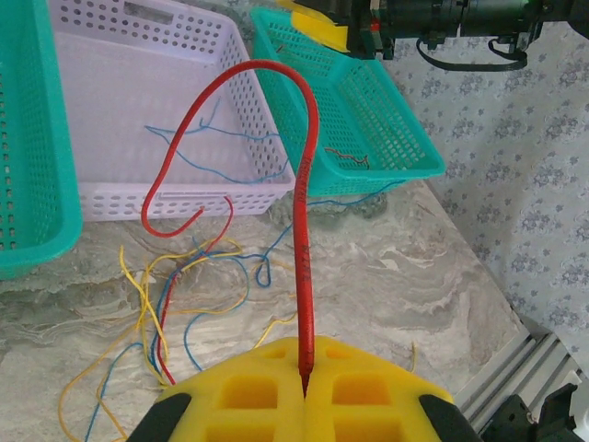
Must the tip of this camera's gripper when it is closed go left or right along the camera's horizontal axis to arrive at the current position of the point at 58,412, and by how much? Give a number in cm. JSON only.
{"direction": "left", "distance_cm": 19.9}

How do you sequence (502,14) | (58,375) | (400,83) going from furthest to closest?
(400,83)
(58,375)
(502,14)

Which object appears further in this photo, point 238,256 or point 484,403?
point 484,403

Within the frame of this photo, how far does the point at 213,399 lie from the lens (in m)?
0.062

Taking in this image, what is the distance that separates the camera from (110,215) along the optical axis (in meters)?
0.381

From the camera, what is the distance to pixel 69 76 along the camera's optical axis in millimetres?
465

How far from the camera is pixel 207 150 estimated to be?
51.3 cm

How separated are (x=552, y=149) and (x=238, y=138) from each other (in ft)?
1.796

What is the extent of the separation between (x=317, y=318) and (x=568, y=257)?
1.650ft

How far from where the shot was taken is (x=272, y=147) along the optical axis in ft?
1.581

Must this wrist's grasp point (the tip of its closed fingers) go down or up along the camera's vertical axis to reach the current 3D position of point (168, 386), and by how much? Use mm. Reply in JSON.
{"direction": "down", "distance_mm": 121}

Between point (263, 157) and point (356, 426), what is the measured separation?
46.3 cm

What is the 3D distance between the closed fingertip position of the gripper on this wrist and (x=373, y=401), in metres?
0.026

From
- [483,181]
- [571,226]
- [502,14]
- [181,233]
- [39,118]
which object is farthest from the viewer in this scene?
[483,181]

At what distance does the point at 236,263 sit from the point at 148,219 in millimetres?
115

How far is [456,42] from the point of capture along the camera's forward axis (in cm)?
72.2

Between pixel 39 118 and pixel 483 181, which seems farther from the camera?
pixel 483 181

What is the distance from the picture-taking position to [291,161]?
0.538 meters

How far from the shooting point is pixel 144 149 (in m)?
0.462

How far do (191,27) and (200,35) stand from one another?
1.9cm

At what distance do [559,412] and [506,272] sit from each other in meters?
0.383

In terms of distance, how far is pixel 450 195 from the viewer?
79.5cm

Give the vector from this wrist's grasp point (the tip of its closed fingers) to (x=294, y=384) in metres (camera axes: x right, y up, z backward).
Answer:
(-0.002, 0.005, 0.026)

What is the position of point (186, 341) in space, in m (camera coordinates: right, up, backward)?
(-0.116, -0.123, -0.370)

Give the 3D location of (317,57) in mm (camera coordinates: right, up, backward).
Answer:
(37, 321, -705)

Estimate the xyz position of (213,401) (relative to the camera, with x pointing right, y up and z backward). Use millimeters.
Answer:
(-15, -31, -62)

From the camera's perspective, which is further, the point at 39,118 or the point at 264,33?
the point at 264,33
